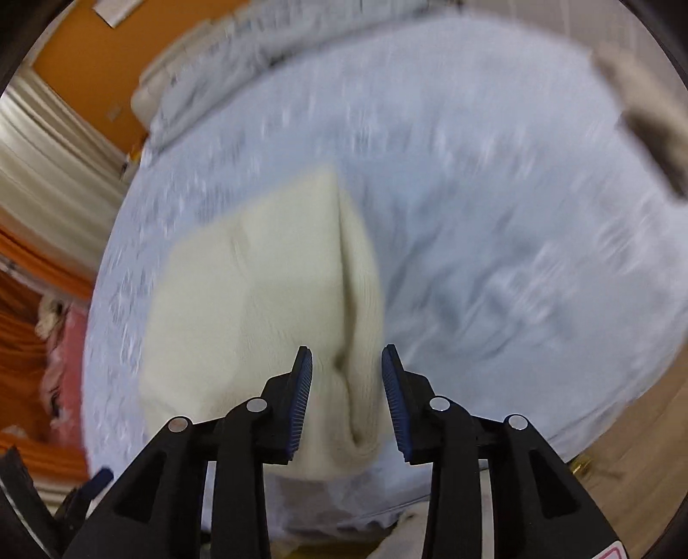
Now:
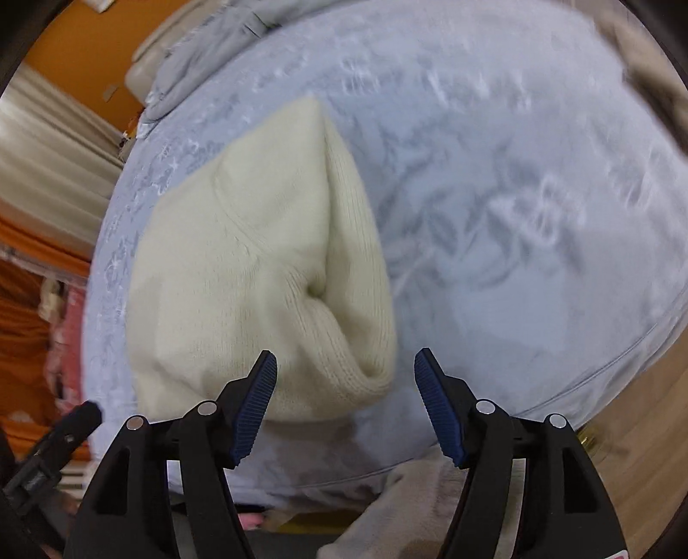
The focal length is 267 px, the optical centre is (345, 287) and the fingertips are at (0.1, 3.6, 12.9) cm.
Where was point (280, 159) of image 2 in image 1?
[300, 226]
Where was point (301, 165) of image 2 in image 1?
[321, 236]
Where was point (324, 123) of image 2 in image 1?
[339, 196]
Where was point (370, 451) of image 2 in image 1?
[381, 494]
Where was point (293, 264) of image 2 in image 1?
[308, 336]
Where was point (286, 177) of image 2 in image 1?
[307, 247]
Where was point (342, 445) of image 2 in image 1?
[356, 491]
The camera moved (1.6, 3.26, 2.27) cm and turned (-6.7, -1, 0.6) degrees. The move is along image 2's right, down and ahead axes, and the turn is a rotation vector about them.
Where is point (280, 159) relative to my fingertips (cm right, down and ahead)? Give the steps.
In image 1: (300, 226)
Lens distortion: too large to triangulate
Estimated depth ≈ 18.0 cm
Right of the camera ≈ -4.9 cm
Down from the camera ≈ -9.7 cm
Offset = (right, down, depth) - fingertips = (-4.9, -9.7, 18.0) - (0.1, 3.6, 12.9) = (-5.0, -13.3, 5.1) cm
Between the fingers? no
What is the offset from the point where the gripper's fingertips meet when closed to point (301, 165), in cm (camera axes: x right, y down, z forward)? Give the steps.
In image 1: (321, 236)
Lens distortion: too large to triangulate
Estimated depth ≈ 17.1 cm
Right of the camera ≈ -3.1 cm
Down from the camera ≈ -8.6 cm
Offset = (right, down, depth) - fingertips = (-3.1, -8.6, 17.1) - (0.1, 3.6, 12.9) = (-3.2, -12.2, 4.2) cm
Between the fingers? no
